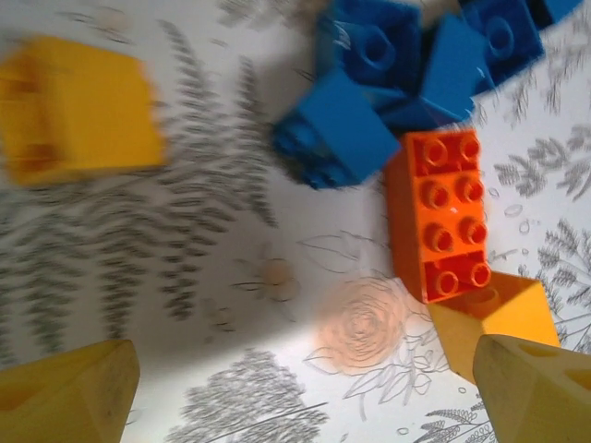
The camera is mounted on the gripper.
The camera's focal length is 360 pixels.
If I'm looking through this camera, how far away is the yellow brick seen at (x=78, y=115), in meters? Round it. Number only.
0.09

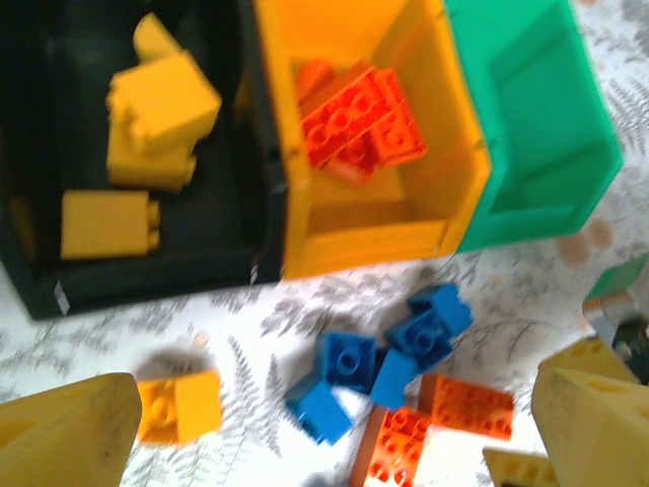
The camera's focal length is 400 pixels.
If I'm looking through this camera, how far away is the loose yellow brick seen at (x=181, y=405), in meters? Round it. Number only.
0.19

